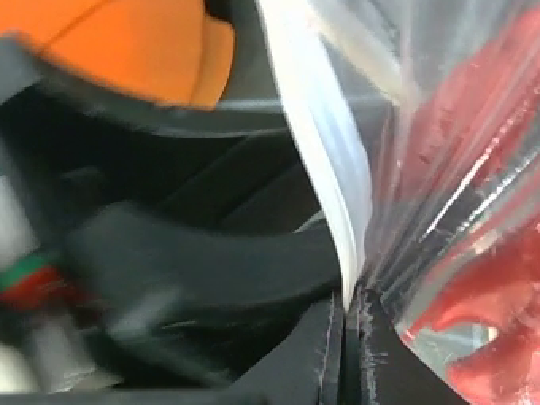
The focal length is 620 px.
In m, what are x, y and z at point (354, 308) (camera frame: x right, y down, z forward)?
(0.017, 0.021, 0.122)

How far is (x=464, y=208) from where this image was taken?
0.180 metres

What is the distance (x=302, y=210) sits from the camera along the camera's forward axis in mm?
199

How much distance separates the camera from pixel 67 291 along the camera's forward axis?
0.109 meters

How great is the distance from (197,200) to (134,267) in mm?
74

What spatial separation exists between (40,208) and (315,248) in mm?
55

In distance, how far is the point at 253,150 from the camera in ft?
0.559

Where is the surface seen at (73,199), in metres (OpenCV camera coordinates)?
(-0.041, -0.001, 0.138)

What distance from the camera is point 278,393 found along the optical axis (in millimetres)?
82

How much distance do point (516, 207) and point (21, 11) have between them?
0.194m

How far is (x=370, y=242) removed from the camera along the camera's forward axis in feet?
0.456

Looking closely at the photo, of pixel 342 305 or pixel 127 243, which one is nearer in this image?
pixel 127 243

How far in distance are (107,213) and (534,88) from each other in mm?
127

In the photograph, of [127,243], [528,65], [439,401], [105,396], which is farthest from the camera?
[528,65]

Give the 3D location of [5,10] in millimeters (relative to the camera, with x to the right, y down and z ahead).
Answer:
(-95, -70, 244)

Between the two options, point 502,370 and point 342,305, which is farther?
point 502,370

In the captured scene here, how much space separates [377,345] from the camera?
0.331 ft

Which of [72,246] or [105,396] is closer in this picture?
[105,396]

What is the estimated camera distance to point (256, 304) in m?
0.112

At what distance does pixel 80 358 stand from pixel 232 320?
0.025m

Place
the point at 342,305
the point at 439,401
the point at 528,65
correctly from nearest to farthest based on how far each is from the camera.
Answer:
1. the point at 439,401
2. the point at 342,305
3. the point at 528,65

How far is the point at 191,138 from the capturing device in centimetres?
15.6

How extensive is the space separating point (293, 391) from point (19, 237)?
0.181 ft
